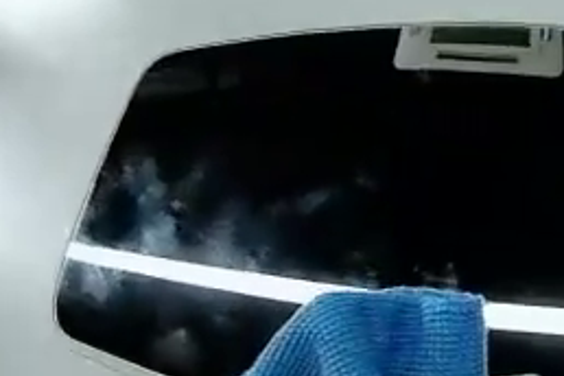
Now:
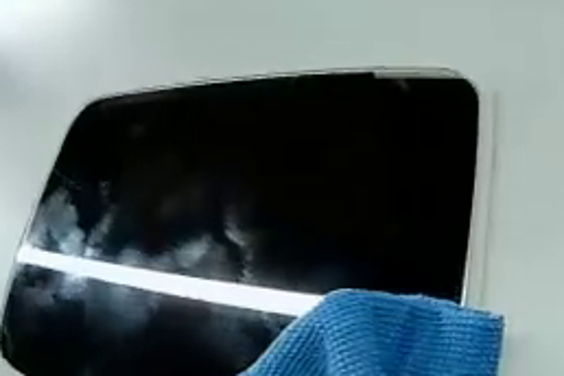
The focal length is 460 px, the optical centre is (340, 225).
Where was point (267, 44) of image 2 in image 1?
[358, 2]
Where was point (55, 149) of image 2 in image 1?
[113, 108]
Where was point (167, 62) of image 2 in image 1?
[243, 18]
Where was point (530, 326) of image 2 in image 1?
out of view
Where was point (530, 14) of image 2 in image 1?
out of view
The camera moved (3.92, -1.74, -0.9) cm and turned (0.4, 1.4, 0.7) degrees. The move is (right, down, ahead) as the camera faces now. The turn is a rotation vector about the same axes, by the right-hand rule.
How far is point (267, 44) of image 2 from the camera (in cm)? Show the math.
Same point in image 1: (358, 2)
Lens distortion: too large to triangulate
Depth by eye: about 21.7 cm
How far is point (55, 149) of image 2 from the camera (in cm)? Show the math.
Same point in image 1: (113, 108)
Lens distortion: too large to triangulate
Depth by eye: about 24.5 cm
